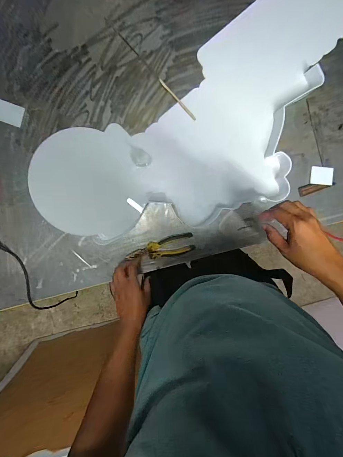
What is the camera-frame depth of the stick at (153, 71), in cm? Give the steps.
Edges: (104, 19), (195, 120)
Actual size across the line of sight ≈ 35.1 cm
Apparent size = √((195 - 104)² + (120 - 19)²) = 136 px
Focal length ≈ 230 px
Distance = focal length × actual size / apparent size = 230 × 35.1 / 136 = 59.4 cm
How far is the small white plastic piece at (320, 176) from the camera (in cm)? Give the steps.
Edges: (310, 176), (333, 176)
Actual size across the line of sight ≈ 6.8 cm
Apparent size = 333 - 310 = 23 px
Distance = focal length × actual size / apparent size = 230 × 6.8 / 23 = 68.0 cm
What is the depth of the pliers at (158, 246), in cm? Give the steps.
Edges: (126, 258), (194, 245)
Actual size across the line of sight ≈ 19.7 cm
Apparent size = √((194 - 126)² + (258 - 245)²) = 69 px
Distance = focal length × actual size / apparent size = 230 × 19.7 / 69 = 65.7 cm
